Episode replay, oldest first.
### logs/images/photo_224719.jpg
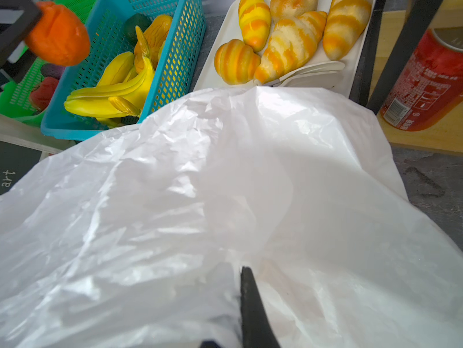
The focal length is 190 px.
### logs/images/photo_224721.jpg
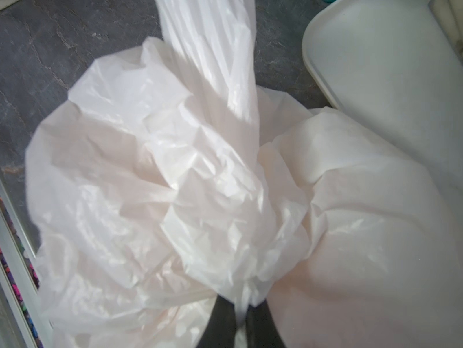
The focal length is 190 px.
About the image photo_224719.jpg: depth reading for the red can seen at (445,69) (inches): 5.7
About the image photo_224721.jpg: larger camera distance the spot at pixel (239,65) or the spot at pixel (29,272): spot at pixel (29,272)
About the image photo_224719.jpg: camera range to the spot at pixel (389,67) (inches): 5.4
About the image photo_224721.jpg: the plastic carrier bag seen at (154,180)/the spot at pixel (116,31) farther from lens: spot at pixel (116,31)
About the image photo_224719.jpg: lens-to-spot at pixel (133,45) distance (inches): 18.8
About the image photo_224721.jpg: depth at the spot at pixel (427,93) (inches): 6.3
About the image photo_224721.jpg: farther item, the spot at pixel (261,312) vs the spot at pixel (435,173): spot at pixel (435,173)
